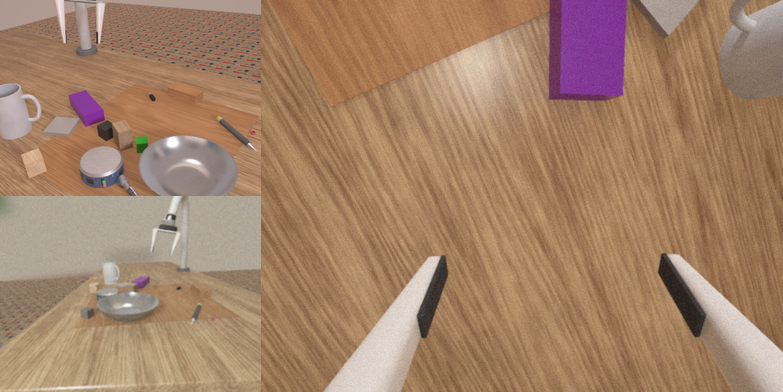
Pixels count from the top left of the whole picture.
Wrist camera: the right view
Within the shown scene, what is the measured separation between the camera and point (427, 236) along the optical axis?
27.1 cm

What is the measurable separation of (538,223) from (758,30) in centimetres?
24.3

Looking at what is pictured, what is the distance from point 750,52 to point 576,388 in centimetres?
34.9

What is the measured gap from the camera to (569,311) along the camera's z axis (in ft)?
1.014

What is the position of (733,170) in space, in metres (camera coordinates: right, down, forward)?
(0.214, -0.026, 0.324)

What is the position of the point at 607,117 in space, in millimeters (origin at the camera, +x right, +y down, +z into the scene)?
(77, -70, 289)

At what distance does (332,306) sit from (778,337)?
0.469 m

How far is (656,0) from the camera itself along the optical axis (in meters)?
0.272

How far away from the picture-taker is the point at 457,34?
0.252 m

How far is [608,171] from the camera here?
0.296 m

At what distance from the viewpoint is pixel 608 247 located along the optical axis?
12.12 inches

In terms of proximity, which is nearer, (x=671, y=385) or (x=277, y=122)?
(x=277, y=122)

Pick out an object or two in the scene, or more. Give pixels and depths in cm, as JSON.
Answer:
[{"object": "block", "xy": [587, 49], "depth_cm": 24.3}]

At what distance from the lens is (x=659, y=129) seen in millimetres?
301

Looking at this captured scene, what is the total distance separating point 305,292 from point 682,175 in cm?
34.9

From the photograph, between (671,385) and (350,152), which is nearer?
(350,152)

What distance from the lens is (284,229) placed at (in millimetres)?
248

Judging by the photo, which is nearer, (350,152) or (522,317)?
(350,152)
